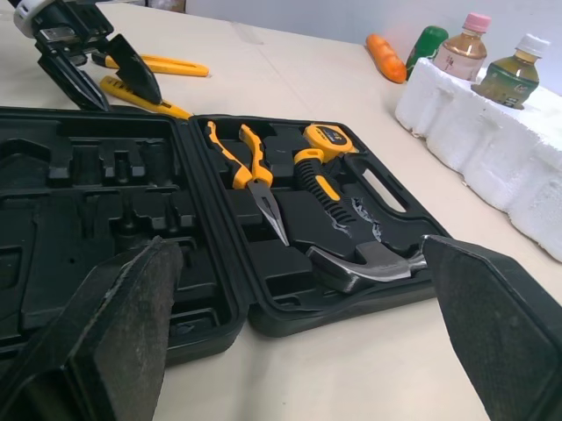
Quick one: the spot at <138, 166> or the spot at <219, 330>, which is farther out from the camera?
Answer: the spot at <138, 166>
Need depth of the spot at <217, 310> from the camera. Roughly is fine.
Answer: 20 centimeters
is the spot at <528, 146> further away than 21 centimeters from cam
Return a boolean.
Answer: true
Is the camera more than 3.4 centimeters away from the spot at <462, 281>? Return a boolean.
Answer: true
